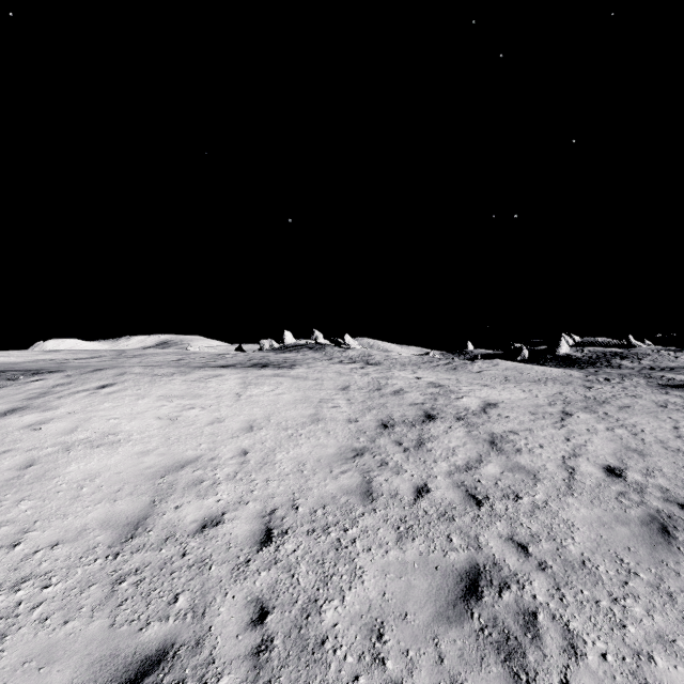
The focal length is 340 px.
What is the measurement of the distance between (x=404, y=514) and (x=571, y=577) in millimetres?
2549

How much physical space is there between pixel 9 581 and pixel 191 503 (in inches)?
94.4

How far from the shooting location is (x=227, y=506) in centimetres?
627

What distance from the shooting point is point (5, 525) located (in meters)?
5.29

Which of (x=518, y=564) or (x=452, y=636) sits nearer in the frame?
(x=452, y=636)

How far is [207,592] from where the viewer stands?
175 inches

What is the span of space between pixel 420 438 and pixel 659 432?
8.32 meters

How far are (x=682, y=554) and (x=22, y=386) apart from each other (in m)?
16.2

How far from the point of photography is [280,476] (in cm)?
738

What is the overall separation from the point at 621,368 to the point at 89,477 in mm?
50267

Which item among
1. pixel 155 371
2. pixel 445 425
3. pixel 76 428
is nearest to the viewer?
pixel 76 428

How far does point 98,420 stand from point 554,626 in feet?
33.0

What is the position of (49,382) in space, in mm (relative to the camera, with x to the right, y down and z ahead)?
(-9402, 1289, 11000)

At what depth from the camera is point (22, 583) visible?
4.44 meters

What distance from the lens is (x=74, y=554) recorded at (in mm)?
4938

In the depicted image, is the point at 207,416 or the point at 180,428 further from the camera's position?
the point at 207,416

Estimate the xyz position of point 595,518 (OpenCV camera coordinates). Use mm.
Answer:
(4734, 3299, 6379)

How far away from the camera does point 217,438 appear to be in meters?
8.70

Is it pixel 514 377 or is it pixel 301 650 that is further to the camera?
pixel 514 377

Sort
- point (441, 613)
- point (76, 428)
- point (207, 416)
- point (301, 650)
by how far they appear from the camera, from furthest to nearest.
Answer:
point (207, 416), point (76, 428), point (441, 613), point (301, 650)

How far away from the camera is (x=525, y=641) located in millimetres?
3951

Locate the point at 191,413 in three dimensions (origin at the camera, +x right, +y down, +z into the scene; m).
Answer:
(-4.45, 2.10, 10.12)

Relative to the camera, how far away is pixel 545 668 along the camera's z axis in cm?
366
